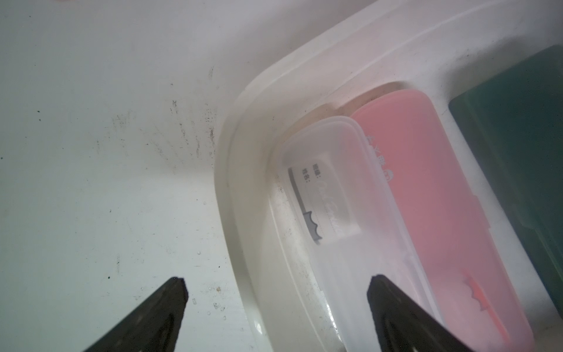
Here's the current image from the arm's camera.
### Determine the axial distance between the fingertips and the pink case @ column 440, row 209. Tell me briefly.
Roughly 6.6 cm ahead of the tips.

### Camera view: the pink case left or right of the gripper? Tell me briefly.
I'd say right.

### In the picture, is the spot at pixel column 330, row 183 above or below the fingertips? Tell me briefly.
The spot at pixel column 330, row 183 appears above the fingertips in the picture.

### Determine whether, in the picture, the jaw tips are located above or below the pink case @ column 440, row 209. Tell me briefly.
In the picture, the jaw tips are below the pink case @ column 440, row 209.

